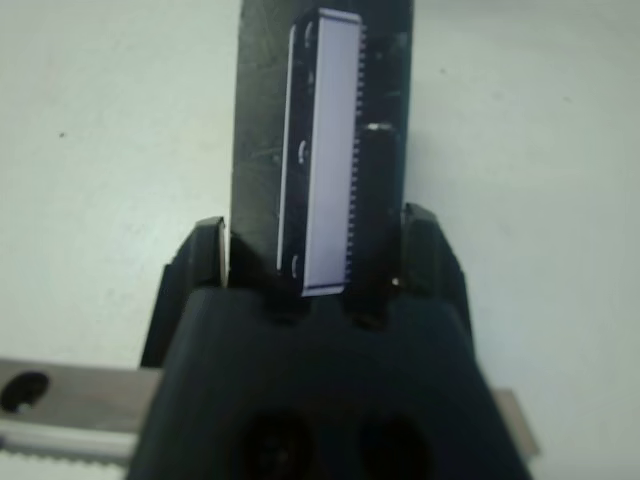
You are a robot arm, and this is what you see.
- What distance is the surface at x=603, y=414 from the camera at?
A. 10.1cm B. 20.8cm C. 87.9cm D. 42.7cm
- A
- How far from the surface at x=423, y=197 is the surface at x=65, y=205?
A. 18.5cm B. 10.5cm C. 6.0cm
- A
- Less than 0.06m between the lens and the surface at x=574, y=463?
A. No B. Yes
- A
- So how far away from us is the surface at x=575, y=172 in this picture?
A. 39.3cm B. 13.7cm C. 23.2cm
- B
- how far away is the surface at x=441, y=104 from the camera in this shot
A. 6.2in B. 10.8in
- A
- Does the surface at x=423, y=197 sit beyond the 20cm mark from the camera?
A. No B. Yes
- A
